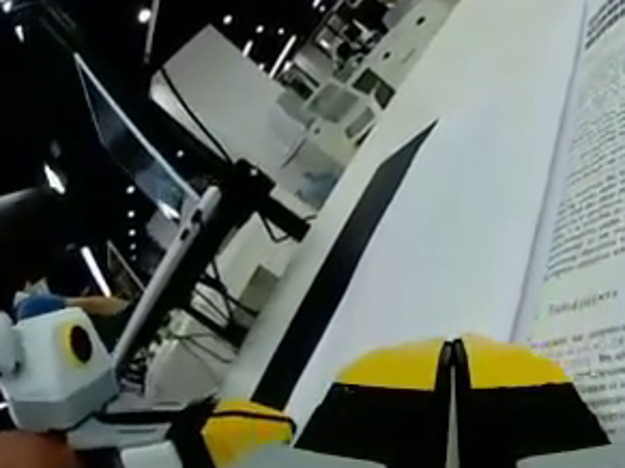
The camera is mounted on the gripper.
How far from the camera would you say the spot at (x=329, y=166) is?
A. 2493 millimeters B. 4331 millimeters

B

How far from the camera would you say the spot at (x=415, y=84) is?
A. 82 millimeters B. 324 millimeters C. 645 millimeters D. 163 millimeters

C

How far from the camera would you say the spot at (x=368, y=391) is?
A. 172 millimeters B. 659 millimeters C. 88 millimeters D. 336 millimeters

C

